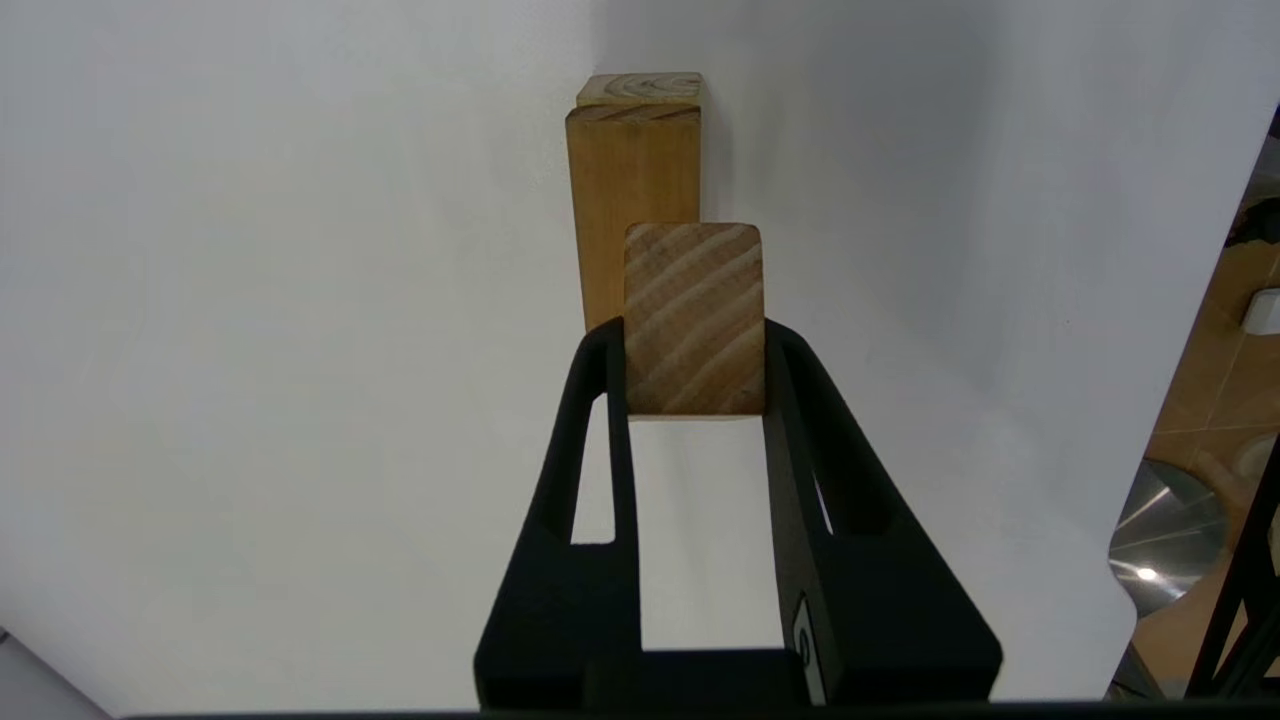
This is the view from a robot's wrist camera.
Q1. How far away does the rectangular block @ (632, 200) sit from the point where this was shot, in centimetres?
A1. about 14.6 centimetres

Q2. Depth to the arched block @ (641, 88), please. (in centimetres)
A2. about 15.7 centimetres

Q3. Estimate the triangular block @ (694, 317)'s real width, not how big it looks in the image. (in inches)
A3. about 1.0 inches

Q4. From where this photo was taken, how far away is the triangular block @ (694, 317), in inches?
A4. about 4.5 inches

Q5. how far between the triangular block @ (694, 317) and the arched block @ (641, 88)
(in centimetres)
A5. about 7.4 centimetres

